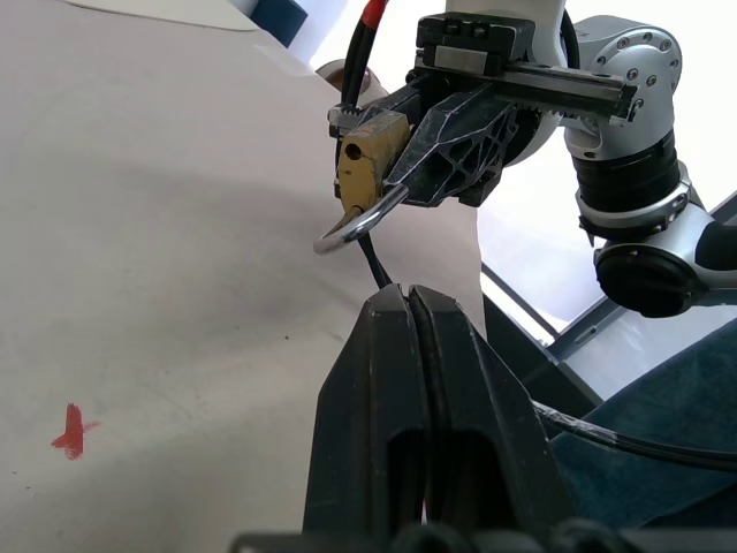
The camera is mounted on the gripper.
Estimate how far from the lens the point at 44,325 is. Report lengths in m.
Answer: 0.146 m
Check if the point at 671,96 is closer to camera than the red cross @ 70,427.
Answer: no
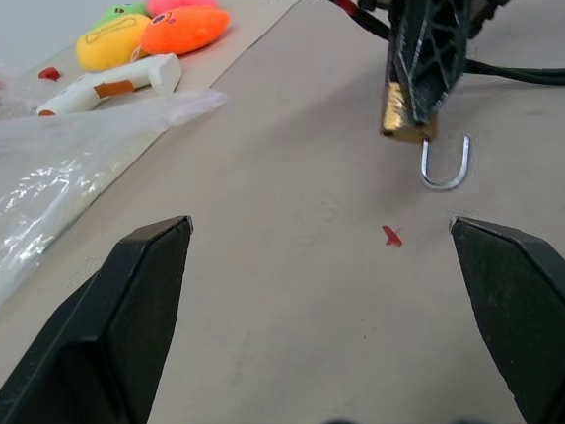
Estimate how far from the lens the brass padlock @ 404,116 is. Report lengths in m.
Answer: 0.155 m
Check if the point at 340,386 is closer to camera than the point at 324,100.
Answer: yes
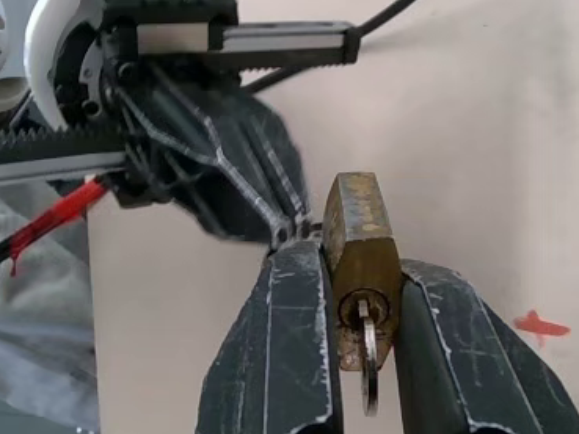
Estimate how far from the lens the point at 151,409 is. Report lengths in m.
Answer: 0.250 m
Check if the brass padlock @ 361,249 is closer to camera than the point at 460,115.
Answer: yes
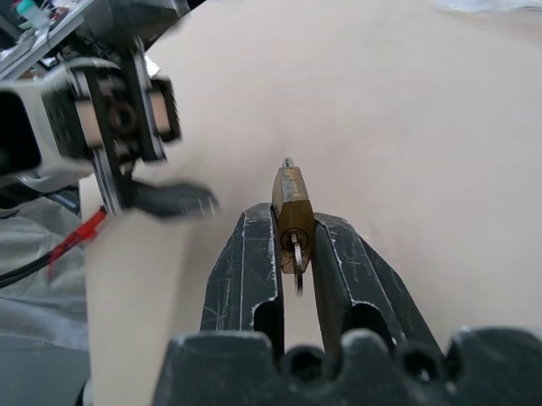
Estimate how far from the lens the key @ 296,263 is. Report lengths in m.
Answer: 0.086 m
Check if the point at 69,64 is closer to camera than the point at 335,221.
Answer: no
